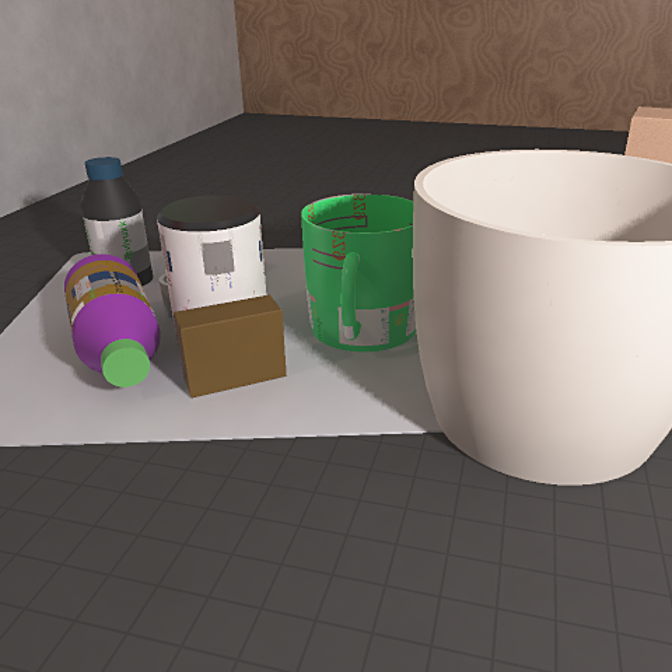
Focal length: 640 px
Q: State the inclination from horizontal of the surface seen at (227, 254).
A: 90°
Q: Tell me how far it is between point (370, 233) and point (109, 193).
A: 26.1 centimeters
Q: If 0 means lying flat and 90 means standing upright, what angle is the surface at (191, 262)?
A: 90°
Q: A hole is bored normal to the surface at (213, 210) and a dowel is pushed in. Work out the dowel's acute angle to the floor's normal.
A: 0°
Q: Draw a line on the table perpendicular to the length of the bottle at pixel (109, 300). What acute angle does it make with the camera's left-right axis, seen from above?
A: 23°
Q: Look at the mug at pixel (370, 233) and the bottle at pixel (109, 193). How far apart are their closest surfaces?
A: 17.7 centimeters
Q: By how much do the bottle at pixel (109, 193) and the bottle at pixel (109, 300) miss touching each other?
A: 5.3 centimeters
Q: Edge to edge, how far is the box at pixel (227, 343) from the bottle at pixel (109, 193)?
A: 17.9 centimeters
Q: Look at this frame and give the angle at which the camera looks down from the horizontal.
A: 29°
